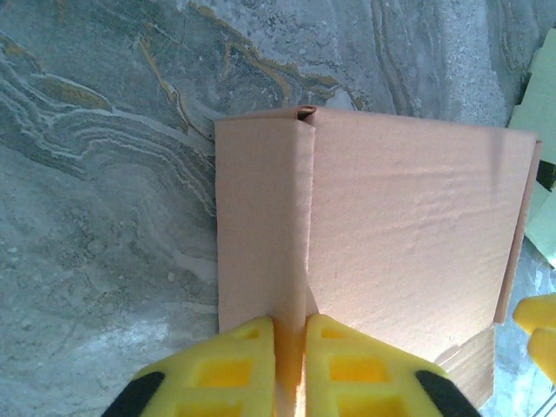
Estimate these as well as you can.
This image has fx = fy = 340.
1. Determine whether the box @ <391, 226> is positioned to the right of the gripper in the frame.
yes
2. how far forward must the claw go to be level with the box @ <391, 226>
2.6 cm
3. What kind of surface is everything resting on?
It's a grey-blue surface with a swirling, marble-like pattern.
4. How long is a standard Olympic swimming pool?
An Olympic swimming pool is 50 metres long.
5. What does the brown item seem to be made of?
It seems to be made of cardboard.
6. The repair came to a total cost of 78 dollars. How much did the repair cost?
78 dollars
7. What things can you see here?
A brown box, a pale green object, yellow gripper fingers
